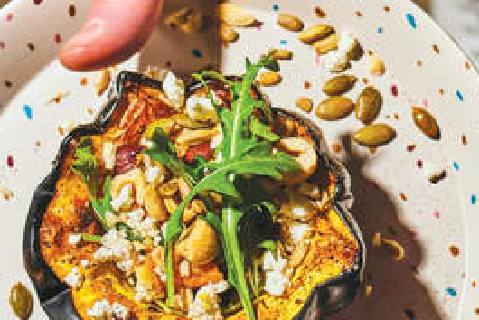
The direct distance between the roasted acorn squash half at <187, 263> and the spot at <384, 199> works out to 0.090 metres.
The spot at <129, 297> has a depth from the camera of 0.421 metres.
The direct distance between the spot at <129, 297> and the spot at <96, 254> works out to 0.021 metres.
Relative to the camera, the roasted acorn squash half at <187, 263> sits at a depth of 0.415 metres.
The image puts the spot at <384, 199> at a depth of 0.450 metres.
